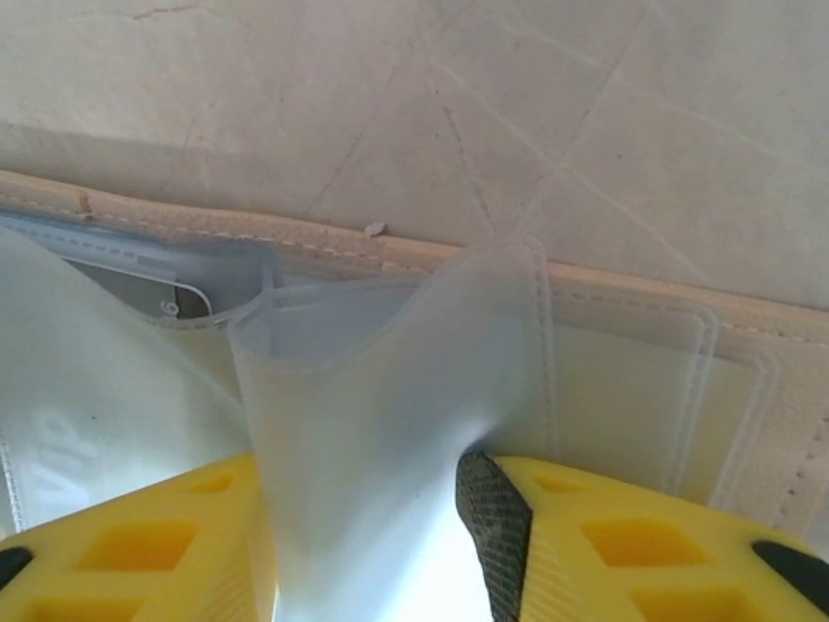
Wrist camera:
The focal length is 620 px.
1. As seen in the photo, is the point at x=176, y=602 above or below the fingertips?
The point at x=176, y=602 appears below the fingertips in the photo.
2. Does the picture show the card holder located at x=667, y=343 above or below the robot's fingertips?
In the picture, the card holder located at x=667, y=343 is above the robot's fingertips.
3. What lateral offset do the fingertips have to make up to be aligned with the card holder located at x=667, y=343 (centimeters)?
Around 3.5 cm to the right.
